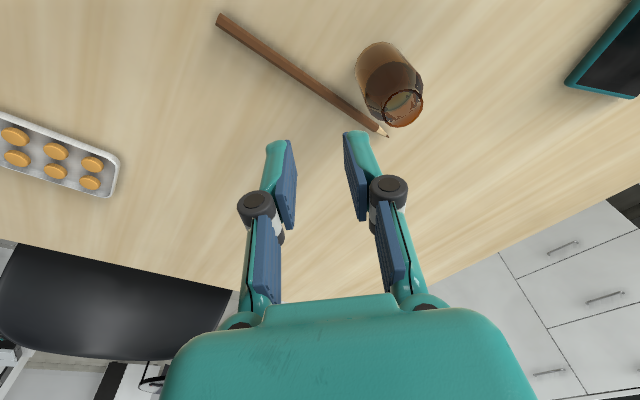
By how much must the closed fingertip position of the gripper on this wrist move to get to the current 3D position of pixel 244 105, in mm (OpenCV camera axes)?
(-62, -61, 75)

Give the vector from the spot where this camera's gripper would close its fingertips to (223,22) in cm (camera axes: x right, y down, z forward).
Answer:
(-6.1, -9.7, 2.8)

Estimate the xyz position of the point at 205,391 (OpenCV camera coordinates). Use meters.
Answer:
(-0.021, 0.035, 0.047)

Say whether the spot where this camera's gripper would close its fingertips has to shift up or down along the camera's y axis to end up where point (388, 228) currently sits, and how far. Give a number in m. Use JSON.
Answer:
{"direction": "down", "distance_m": 0.025}

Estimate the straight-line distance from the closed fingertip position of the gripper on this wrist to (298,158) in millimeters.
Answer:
121

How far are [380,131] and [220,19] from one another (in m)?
0.144

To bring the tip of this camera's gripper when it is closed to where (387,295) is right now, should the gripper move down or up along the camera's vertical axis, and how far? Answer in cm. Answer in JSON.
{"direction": "down", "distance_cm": 3.9}

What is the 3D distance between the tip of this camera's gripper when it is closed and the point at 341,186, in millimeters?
148

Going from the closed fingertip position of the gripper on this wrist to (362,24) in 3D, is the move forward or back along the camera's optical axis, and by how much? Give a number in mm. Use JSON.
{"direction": "forward", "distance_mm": 39}

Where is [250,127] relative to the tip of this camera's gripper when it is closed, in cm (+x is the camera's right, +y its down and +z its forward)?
(-6.1, -4.7, 8.9)

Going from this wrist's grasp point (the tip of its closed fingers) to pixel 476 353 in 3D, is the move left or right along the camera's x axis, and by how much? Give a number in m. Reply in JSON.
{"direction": "right", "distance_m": 0.029}

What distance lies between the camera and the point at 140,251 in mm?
345

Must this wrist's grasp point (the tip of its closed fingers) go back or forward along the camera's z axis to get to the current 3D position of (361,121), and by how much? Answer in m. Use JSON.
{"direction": "forward", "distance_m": 0.083}

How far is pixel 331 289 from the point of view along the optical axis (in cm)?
46.3

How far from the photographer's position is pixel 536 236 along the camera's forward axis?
153.5cm

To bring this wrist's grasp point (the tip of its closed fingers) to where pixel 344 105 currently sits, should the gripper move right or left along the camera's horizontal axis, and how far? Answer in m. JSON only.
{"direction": "right", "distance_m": 0.020}

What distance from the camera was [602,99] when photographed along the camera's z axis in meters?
0.226

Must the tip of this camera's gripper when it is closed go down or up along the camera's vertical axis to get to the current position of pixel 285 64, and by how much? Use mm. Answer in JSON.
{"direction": "up", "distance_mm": 81}
